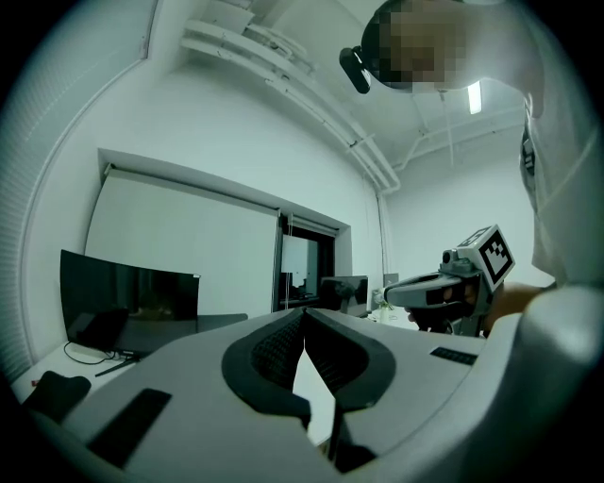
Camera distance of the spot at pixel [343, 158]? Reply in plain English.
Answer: The distance from the camera to the spot at pixel [343, 158] is 1974 millimeters.
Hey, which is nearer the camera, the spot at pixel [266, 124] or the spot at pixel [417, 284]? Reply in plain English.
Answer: Comparing the spot at pixel [266, 124] and the spot at pixel [417, 284], the smaller distance from the camera belongs to the spot at pixel [417, 284].
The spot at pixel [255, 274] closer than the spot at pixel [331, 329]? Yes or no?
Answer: no
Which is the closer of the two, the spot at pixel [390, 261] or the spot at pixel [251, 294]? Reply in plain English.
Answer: Of the spot at pixel [390, 261] and the spot at pixel [251, 294], the one in front from the camera's view is the spot at pixel [251, 294].
